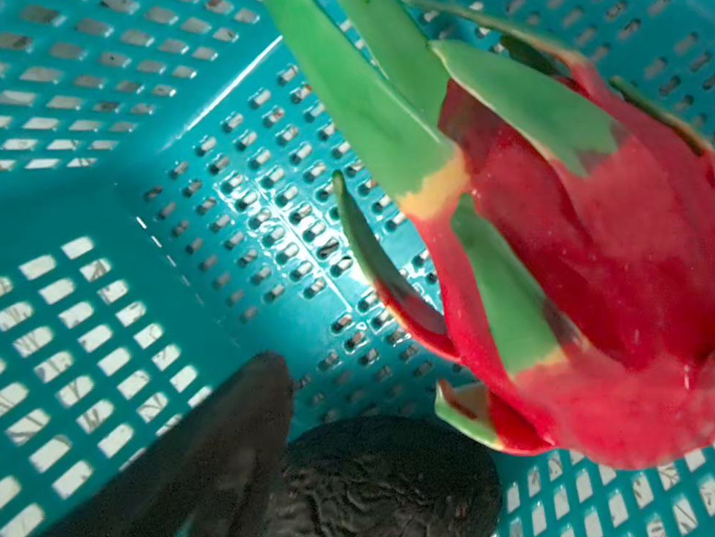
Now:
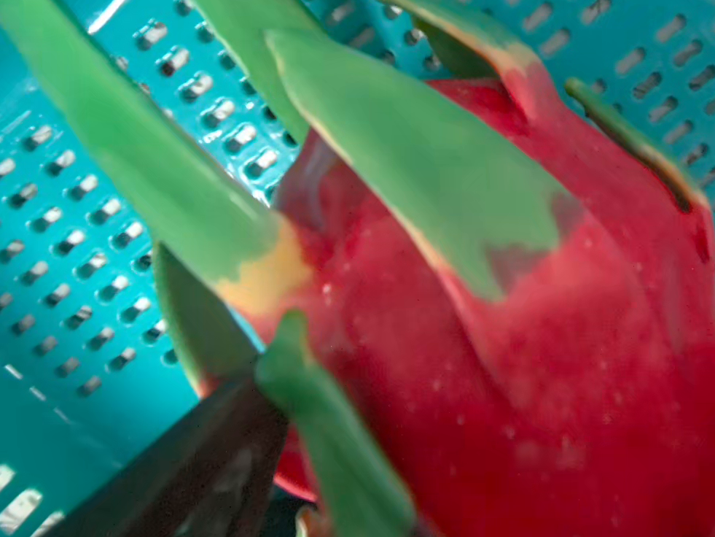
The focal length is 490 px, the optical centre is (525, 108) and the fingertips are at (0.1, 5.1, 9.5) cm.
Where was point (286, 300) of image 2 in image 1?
[451, 199]
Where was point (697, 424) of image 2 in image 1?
[709, 275]
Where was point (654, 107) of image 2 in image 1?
[675, 103]
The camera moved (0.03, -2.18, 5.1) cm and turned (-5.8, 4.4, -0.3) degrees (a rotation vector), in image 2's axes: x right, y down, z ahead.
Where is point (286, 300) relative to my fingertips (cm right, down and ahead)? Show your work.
Match in image 1: (451, 199)
Lens distortion: small
With the camera's turn undone = (451, 199) rotated by (5.8, -4.4, 0.3) degrees = (413, 149)
Disparity in y = 149 - 300 = -151 px
Pixels from centre = 149 - 108 = 41 px
Depth = (focal length * move down - pixels from centre * move ahead) / disparity = (490 * (-2.18) - 41 * 5.1) / (-151) = (-1068.2 - 209.1) / (-151) = -1277.3 / (-151) = 8.5 cm
Right of the camera: about -4.1 cm
Down from the camera: about 3.1 cm
Offset = (right, down, depth) - fingertips = (-4.1, 3.1, 8.5) - (0.1, 5.1, 9.5) = (-4.2, -2.0, -1.0) cm
Would closing now pinch that exact spot? no
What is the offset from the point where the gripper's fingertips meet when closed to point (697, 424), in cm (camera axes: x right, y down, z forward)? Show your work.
Match in image 1: (709, 275)
Lens distortion: small
With the camera's turn undone = (709, 275) rotated by (5.8, -4.4, 0.3) degrees = (662, 219)
Disparity in y = 219 - 424 = -205 px
Pixels from centre = 219 - 108 = 111 px
Depth = (focal length * move down - pixels from centre * move ahead) / disparity = (490 * (-2.18) - 111 * 5.1) / (-205) = (-1068.2 - 566.1) / (-205) = -1634.3 / (-205) = 8.0 cm
Right of the camera: about 2.8 cm
Down from the camera: about 4.8 cm
Offset = (right, down, depth) - fingertips = (2.8, 4.8, 8.0) - (0.1, 5.1, 9.5) = (2.7, -0.3, -1.5) cm
Would closing now pinch that exact spot? maybe
